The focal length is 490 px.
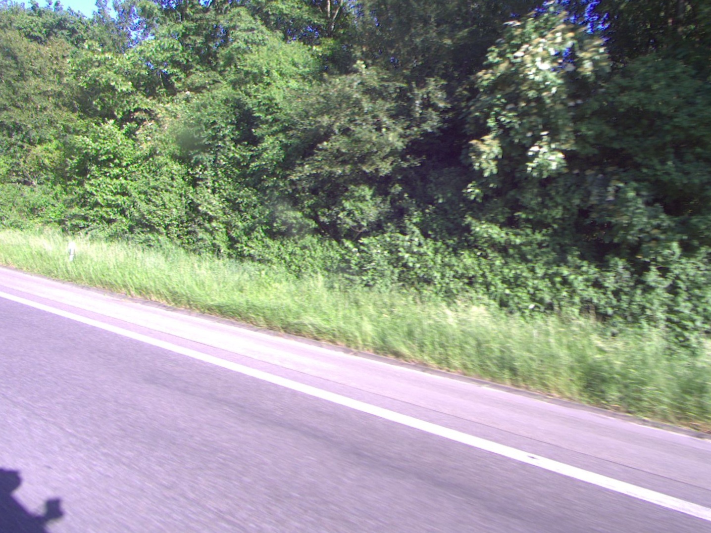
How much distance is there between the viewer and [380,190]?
14.8 meters

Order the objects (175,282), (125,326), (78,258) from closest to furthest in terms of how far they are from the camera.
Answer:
(125,326)
(175,282)
(78,258)

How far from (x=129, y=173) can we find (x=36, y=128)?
13.3 meters

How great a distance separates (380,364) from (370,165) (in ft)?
19.5

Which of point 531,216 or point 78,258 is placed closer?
point 531,216

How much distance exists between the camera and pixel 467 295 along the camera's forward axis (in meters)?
11.9

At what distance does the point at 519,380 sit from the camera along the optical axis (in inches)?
304

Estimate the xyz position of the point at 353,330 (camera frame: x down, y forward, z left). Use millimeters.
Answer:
(1233, 9705, 33)

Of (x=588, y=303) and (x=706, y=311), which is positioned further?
(x=588, y=303)

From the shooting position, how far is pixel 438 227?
12939 mm

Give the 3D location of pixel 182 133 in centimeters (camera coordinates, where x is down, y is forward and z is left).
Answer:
(-521, 2073, 696)

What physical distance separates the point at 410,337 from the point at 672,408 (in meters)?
4.48

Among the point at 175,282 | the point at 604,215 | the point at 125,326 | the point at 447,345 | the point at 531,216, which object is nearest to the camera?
the point at 447,345

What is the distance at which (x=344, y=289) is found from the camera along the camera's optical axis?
45.7ft

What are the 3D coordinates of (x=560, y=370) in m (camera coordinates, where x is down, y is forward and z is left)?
(1.59, 7.46, -3.24)

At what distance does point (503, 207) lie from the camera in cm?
1168

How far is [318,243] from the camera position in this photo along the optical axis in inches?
610

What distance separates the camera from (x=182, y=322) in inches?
431

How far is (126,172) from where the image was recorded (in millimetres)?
23000

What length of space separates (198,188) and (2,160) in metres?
18.4

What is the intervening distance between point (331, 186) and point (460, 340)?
26.0 feet

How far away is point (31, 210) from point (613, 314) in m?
32.5

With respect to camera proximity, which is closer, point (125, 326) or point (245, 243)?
point (125, 326)
